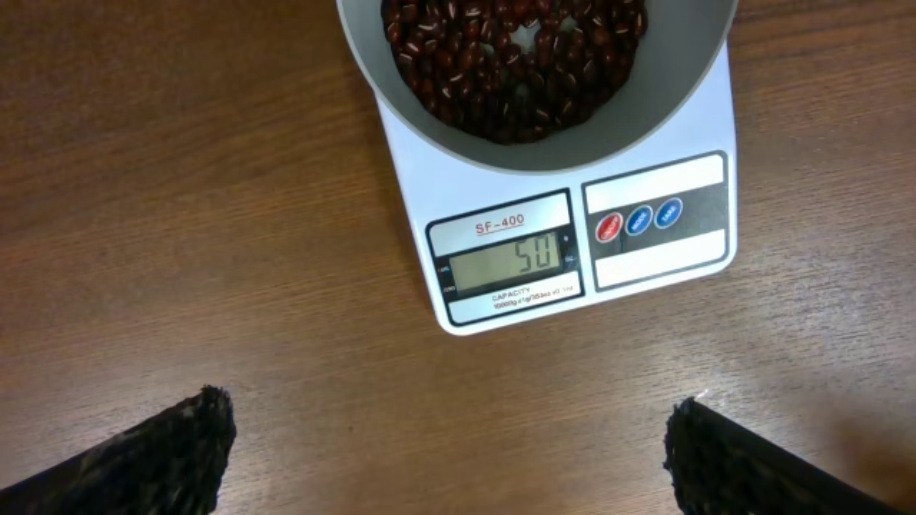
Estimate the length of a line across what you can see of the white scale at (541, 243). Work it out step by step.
Actual size ≈ 15.2 cm
Opposite edges: (410, 221), (735, 167)
Apparent size = √((735 − 410)² + (221 − 167)²) = 329 px
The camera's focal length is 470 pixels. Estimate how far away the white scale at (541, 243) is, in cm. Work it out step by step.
Depth = focal length × actual size ÷ apparent size = 470 × 15.2 ÷ 329 = 21.7 cm
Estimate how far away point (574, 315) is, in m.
0.250
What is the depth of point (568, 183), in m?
0.211
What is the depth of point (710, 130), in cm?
20.8
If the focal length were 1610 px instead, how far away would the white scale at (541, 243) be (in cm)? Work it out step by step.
Depth = focal length × actual size ÷ apparent size = 1610 × 15.2 ÷ 329 = 74.4 cm
